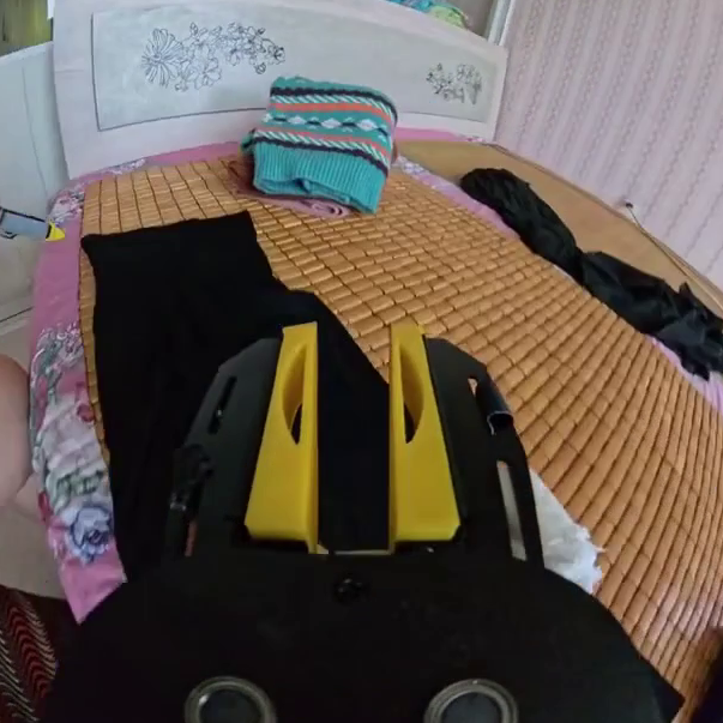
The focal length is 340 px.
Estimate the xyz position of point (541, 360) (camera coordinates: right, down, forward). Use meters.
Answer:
(0.219, 0.002, 0.380)

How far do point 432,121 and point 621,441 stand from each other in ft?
3.807

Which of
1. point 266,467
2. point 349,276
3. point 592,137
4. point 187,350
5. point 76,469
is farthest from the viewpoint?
point 592,137

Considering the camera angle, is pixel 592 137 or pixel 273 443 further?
pixel 592 137

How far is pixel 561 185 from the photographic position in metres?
1.010

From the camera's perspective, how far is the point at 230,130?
2.182 feet

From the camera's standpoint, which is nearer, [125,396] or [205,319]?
[125,396]

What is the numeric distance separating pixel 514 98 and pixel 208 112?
1237 mm

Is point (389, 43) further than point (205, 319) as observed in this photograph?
Yes

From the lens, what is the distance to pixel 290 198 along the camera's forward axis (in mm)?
496

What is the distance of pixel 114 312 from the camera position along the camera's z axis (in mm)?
304

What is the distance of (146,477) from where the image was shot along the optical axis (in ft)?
0.711

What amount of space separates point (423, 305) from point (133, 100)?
0.749m

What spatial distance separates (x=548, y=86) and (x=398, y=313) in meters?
1.371

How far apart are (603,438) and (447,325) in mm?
224

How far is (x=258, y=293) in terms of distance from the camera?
0.361 meters

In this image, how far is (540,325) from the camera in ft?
1.399

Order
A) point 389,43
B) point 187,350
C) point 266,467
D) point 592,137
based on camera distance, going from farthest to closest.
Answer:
point 592,137 → point 389,43 → point 187,350 → point 266,467

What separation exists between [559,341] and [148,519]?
0.485 meters

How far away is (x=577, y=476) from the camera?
28.4cm

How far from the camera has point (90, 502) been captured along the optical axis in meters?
0.198

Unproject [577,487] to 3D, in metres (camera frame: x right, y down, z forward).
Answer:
(0.205, 0.124, 0.276)

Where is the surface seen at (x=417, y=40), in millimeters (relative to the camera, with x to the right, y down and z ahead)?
(182, -985, 741)
